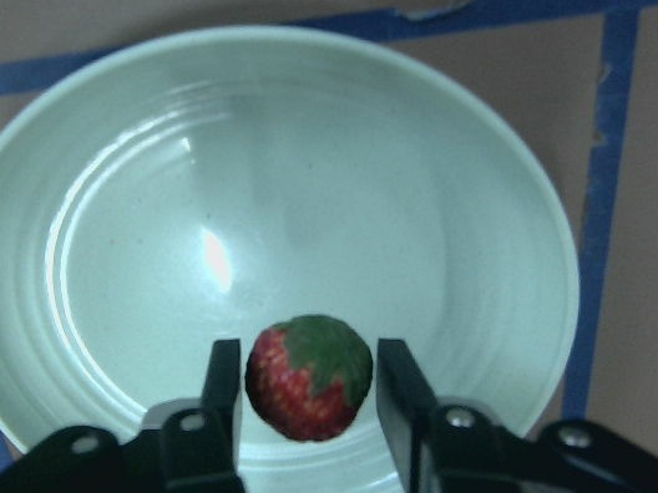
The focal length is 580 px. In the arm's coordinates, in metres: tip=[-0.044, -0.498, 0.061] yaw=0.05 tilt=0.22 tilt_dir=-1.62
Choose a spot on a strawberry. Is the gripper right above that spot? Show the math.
Strawberry: pixel (310, 366)
Spot straight below the gripper: (311, 375)
Gap right in the image: about 0.000 m
Gap up in the image: about 0.012 m
Image right, in the arm's axes = (cos(yaw), sin(yaw)) = (cos(0.05), sin(0.05)) = (0.999, 0.050)
Image up, in the arm's axes = (-sin(yaw), cos(yaw)) = (-0.050, 0.999)
Move = gap right * image right + gap up * image up = 0.000 * (0.999, 0.050) + 0.012 * (-0.050, 0.999) = (-0.001, 0.012) m
New position = tip + move = (-0.044, -0.498) + (-0.001, 0.012) = (-0.045, -0.486) m
Distance to move = sqrt((-0.001)^2 + 0.012^2) = 0.012 m
Lined up (within 0.02 m)? 0.012 < 0.02, so yes
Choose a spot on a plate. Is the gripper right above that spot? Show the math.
Plate: pixel (227, 181)
Spot straight below the gripper: (311, 375)
Gap right in the image: about -0.026 m
Gap up in the image: about 0.040 m
Image right, in the arm's axes = (cos(yaw), sin(yaw)) = (cos(0.05), sin(0.05)) = (0.999, 0.050)
Image up, in the arm's axes = (-sin(yaw), cos(yaw)) = (-0.050, 0.999)
Move = gap right * image right + gap up * image up = -0.026 * (0.999, 0.050) + 0.040 * (-0.050, 0.999) = (-0.028, 0.039) m
New position = tip + move = (-0.044, -0.498) + (-0.028, 0.039) = (-0.072, -0.459) m
Distance to move = sqrt((-0.028)^2 + 0.039^2) = 0.048 m
Lined up (within 0.02 m)? 0.048 >= 0.02, so no
